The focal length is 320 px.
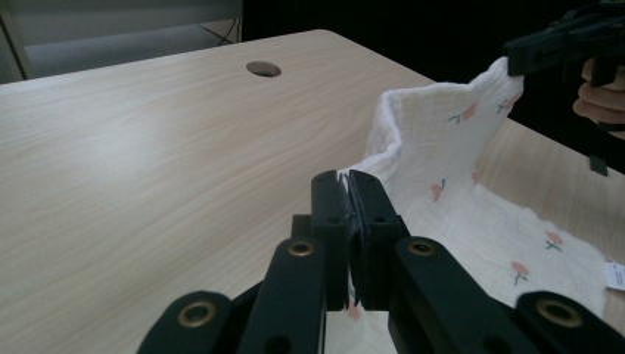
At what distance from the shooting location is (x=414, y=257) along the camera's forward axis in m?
0.067

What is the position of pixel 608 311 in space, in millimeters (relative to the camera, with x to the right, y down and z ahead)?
(238, 109, 257)

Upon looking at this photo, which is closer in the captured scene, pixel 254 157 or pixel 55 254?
pixel 55 254

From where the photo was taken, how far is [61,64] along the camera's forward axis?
1.394 m

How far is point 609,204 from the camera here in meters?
0.376

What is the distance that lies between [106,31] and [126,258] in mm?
1403

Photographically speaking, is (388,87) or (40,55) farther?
(40,55)

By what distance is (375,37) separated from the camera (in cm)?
108.4

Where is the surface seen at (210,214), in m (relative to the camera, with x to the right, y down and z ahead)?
(-0.079, 0.029, 0.246)

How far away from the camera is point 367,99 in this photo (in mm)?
447

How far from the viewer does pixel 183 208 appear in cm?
24.4

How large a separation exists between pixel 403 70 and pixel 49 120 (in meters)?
0.498

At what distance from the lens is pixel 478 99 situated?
23.0 cm

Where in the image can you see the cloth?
(470, 171)

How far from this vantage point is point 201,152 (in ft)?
0.969

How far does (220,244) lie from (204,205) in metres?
0.039

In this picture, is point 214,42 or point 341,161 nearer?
point 341,161

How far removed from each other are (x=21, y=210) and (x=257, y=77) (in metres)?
0.290
